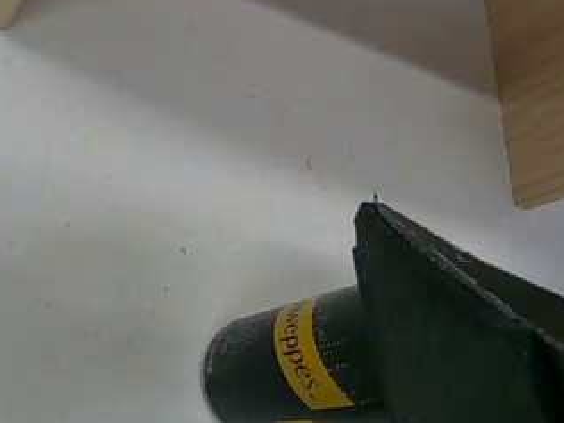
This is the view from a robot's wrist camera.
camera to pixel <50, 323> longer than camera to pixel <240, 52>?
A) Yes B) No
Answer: B
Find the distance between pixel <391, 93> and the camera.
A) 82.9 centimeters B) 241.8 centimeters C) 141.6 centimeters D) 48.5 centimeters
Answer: D
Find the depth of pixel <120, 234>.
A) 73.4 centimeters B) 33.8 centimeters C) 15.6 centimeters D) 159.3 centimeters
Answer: B
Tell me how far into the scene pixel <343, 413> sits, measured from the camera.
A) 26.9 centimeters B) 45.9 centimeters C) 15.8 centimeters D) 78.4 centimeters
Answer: A
